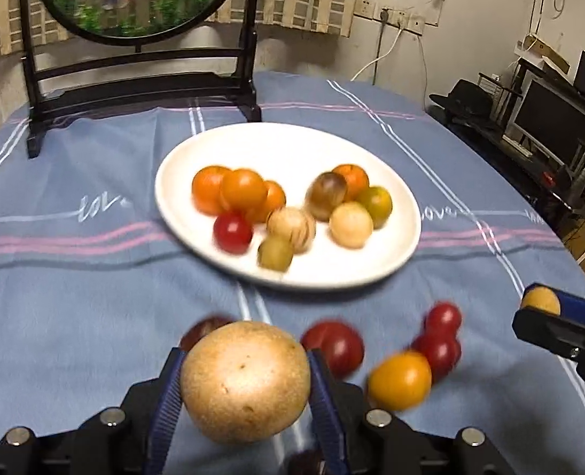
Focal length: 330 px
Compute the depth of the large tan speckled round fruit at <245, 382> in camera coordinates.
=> 8.9 cm from the camera.
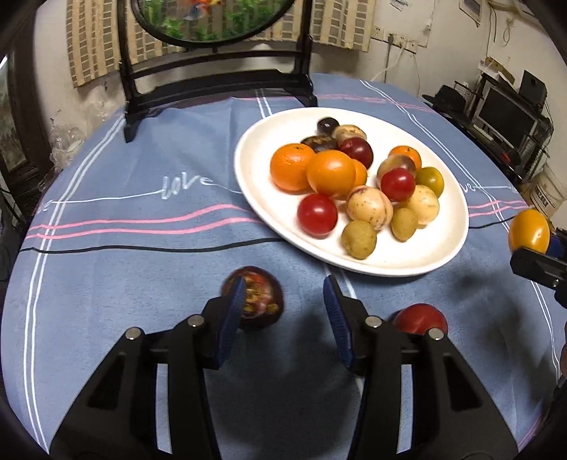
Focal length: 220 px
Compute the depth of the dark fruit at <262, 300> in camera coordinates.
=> 12.1 cm from the camera.
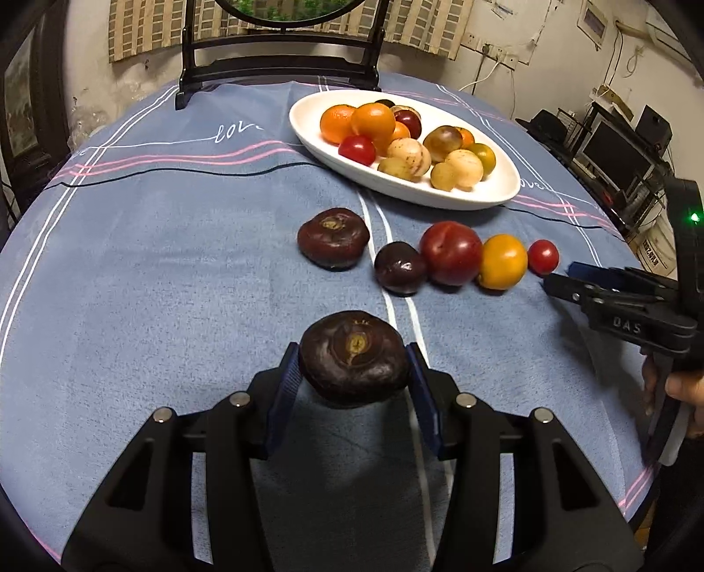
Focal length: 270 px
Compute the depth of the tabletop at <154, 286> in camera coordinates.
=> 12.9 cm from the camera.
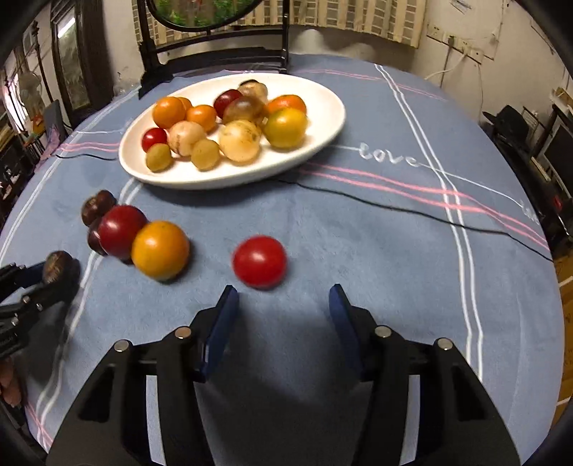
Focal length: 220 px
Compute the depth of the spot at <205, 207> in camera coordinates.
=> 16.7 cm from the camera.
